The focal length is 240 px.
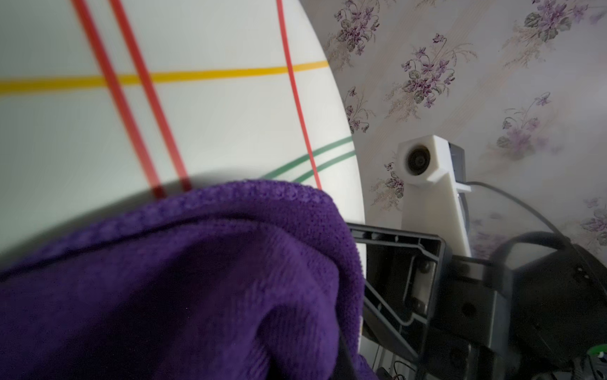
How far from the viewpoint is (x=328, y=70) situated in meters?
0.116

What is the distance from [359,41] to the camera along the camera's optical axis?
591mm

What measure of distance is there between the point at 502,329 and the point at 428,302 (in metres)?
0.036

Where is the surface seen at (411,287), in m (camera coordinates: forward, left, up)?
(0.138, -0.063, -0.053)

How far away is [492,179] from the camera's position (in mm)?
536

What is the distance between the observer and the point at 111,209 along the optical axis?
5.9 cm

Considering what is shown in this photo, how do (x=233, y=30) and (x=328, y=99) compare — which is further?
(x=328, y=99)

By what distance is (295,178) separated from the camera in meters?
0.097

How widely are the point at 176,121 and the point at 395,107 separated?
62.0 cm

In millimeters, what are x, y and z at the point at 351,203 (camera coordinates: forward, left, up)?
(128, -26, -7)

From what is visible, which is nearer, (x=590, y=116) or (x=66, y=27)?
(x=66, y=27)

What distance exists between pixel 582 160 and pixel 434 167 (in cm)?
54.0

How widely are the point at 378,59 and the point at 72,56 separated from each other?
0.644 metres

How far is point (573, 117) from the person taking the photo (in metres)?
0.438

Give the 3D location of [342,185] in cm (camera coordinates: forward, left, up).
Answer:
(12.2, -2.1, 0.2)

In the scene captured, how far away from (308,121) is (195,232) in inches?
2.54

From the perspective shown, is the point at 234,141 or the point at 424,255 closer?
the point at 234,141

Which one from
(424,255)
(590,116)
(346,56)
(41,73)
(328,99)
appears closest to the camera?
(41,73)

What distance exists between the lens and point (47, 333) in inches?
2.06

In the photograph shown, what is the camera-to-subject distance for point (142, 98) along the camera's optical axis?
6.2 centimetres

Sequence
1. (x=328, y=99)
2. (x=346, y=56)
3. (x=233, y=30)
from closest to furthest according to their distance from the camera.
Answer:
1. (x=233, y=30)
2. (x=328, y=99)
3. (x=346, y=56)

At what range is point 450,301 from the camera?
132mm
